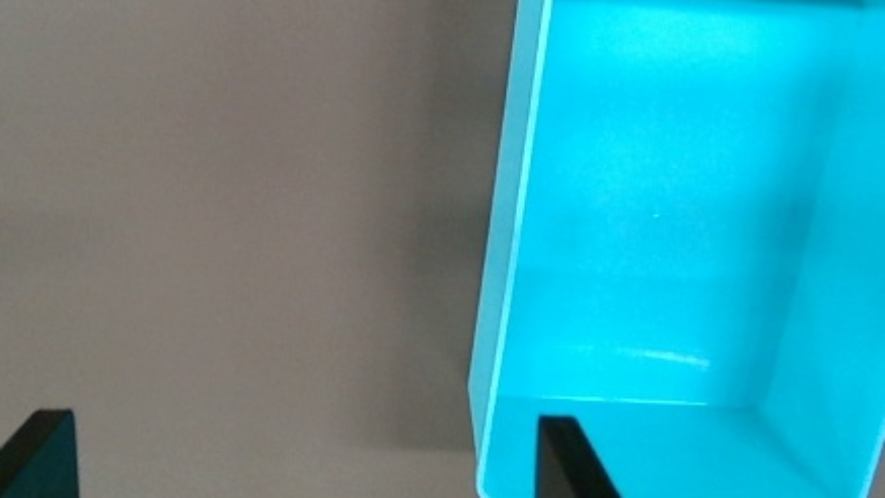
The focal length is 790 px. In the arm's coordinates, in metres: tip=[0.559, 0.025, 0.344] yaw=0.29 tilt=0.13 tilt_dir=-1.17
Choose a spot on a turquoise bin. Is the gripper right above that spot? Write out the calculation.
Turquoise bin: at (736, 152)
Spot straight below the gripper: (334, 105)
Gap right in the image ≈ 0.266 m
Gap up in the image ≈ -0.036 m
Image right, in the arm's axes = (cos(yaw), sin(yaw)) = (cos(0.29), sin(0.29)) = (0.958, 0.286)
Image up, in the arm's axes = (-sin(yaw), cos(yaw)) = (-0.286, 0.958)
Move = gap right * image right + gap up * image up = 0.266 * (0.958, 0.286) + (-0.036) * (-0.286, 0.958) = (0.265, 0.042) m
New position = tip + move = (0.559, 0.025) + (0.265, 0.042) = (0.824, 0.067) m
Distance to move = sqrt(0.265^2 + 0.042^2) = 0.268 m
Lined up (within 0.02 m)? 0.268 >= 0.02, so no
